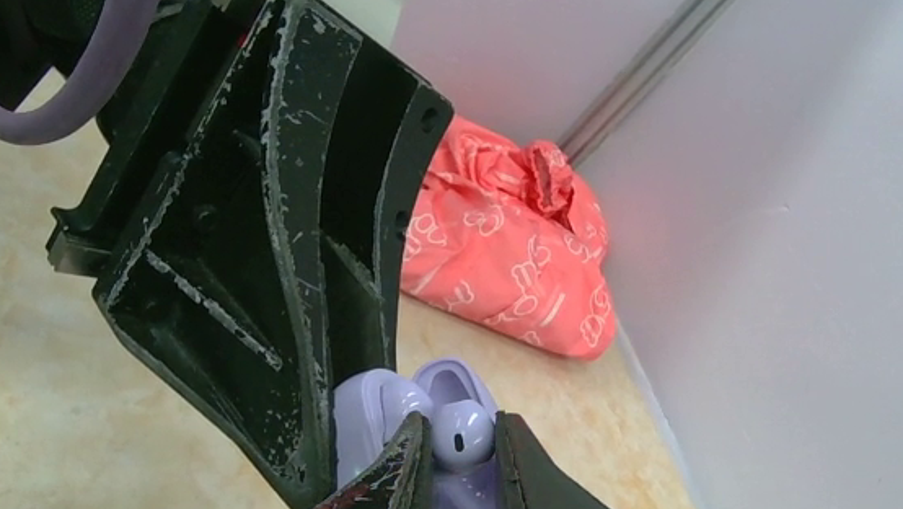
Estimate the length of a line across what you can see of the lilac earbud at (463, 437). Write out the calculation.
True span ~ 1.6 cm
Endpoints: (463, 400), (463, 473)
Apparent span = 473 - 400 = 73 px
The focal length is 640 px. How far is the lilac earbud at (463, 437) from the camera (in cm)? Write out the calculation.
Depth = focal length * true span / apparent span = 640 * 1.6 / 73 = 14.0 cm
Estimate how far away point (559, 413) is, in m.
0.67
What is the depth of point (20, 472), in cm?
34.9
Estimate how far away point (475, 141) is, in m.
0.68
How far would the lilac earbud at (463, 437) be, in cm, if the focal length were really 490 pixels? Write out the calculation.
Depth = focal length * true span / apparent span = 490 * 1.6 / 73 = 10.7 cm
